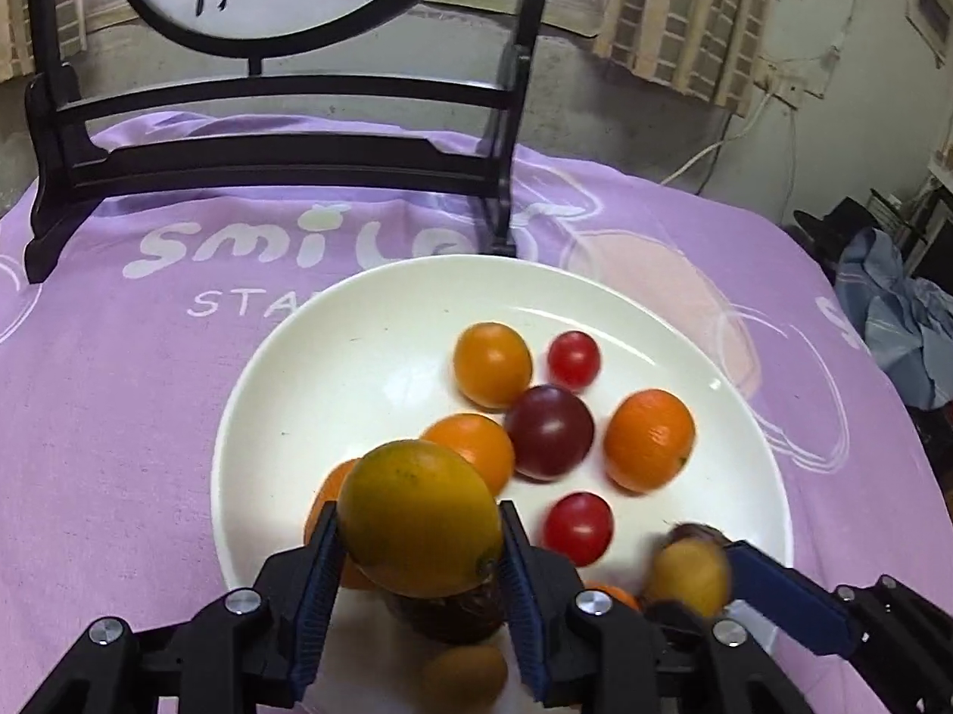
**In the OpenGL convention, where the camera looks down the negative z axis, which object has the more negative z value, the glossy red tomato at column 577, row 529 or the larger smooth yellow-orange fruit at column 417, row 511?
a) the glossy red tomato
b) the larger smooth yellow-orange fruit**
a

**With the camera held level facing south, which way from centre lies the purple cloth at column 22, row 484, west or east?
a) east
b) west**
a

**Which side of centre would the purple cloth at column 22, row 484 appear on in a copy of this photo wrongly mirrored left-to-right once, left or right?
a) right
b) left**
a

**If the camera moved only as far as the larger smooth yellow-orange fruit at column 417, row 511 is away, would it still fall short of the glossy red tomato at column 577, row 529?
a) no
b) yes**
b

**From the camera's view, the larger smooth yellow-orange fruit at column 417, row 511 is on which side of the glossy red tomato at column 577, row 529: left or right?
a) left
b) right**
a

